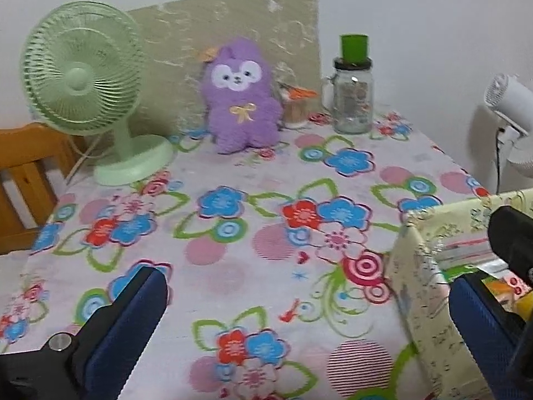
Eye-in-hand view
Prompt: The pale yellow fabric box at (414, 274) is the goal: which vertical direction on screen gets the purple plush toy there?
Response: down

Prompt: Is the purple plush toy wider than what fits between fingers that open to 10 inches?
Response: no

Prompt: Compared with the purple plush toy, which side is the pale yellow fabric box at (414, 274) on in the image, left or right?
Response: right

